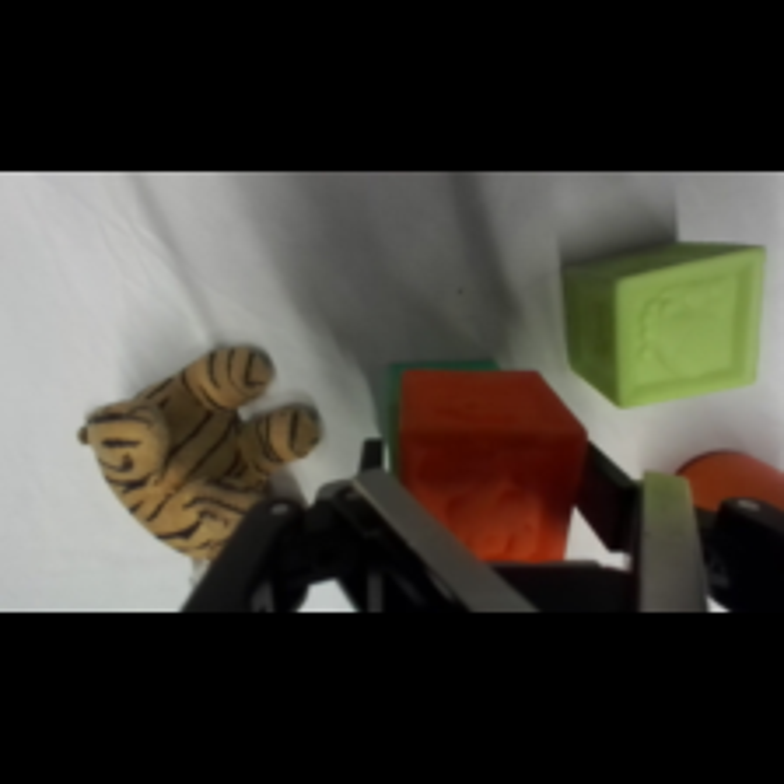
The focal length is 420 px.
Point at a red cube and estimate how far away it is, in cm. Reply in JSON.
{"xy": [495, 460], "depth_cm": 12.1}
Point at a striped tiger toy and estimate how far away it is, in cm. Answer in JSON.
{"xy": [180, 460], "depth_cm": 18.5}
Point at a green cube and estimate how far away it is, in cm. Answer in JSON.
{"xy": [673, 323], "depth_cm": 16.4}
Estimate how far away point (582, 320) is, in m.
0.189
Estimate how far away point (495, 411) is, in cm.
13.1
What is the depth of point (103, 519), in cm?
25.3
